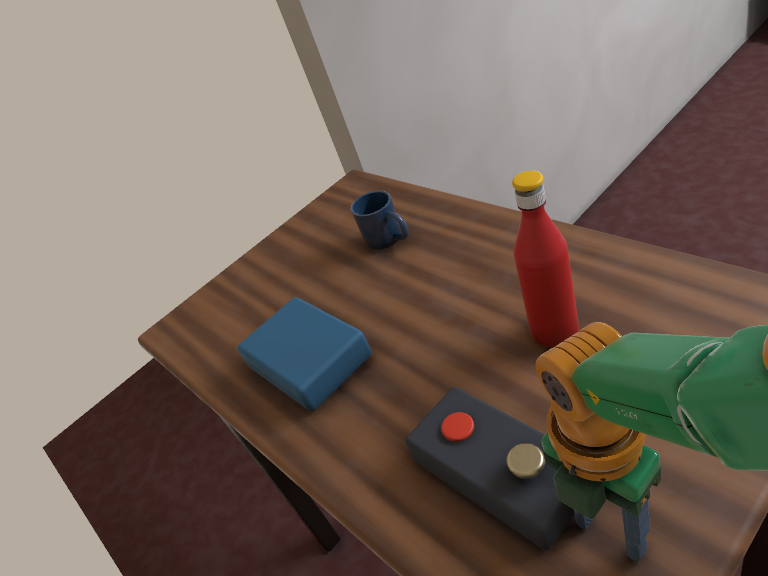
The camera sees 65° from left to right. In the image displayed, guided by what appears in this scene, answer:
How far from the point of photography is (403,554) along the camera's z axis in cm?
61.2

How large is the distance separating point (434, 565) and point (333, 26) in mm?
1036

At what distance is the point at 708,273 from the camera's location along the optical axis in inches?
30.01

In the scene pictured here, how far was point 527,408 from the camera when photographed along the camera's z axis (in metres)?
0.695

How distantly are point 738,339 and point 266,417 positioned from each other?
2.111ft

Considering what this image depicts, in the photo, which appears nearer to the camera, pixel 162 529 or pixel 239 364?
pixel 239 364

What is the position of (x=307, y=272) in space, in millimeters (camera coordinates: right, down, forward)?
(-131, -27, 1032)

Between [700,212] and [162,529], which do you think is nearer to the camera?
[162,529]

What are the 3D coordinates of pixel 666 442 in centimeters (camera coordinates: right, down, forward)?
(28.8, 15.8, 61.5)

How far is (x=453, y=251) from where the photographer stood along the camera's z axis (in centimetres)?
95.3

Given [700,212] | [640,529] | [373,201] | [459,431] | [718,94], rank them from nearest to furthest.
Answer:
[640,529] → [459,431] → [373,201] → [700,212] → [718,94]

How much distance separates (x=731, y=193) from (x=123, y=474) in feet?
7.151

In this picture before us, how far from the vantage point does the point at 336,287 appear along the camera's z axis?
97.6cm

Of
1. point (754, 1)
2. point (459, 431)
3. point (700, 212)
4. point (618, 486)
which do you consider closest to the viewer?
point (618, 486)

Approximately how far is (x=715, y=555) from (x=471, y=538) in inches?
8.52

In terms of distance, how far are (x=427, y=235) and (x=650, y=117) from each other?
5.589 feet

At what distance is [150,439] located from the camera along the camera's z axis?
1983mm

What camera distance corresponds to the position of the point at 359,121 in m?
1.346

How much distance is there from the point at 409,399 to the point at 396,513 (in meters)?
0.152

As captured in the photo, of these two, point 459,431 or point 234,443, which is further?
point 234,443

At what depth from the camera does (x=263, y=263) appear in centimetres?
109.6

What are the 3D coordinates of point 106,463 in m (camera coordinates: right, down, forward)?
(-0.903, 0.571, 1.962)

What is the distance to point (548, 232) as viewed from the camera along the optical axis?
2.132ft
